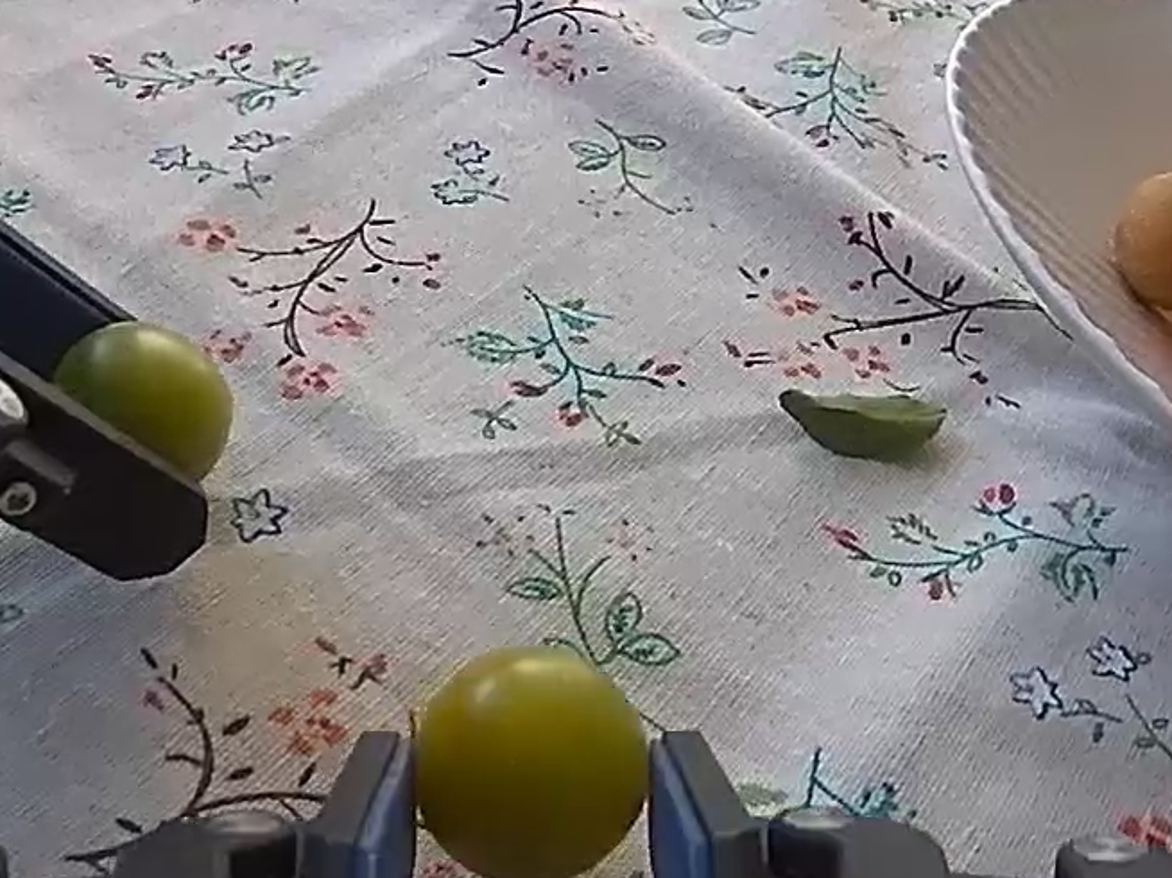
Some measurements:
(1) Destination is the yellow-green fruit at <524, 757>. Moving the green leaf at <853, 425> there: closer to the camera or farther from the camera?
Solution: Closer
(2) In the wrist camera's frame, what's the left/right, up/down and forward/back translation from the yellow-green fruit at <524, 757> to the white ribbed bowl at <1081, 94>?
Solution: Right 12.2 centimetres, up 11.1 centimetres, forward 13.2 centimetres
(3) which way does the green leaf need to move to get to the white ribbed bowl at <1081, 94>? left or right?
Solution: Right
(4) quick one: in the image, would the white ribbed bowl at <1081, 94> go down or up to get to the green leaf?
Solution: Down
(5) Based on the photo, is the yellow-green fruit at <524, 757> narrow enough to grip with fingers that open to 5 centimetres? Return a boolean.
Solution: True
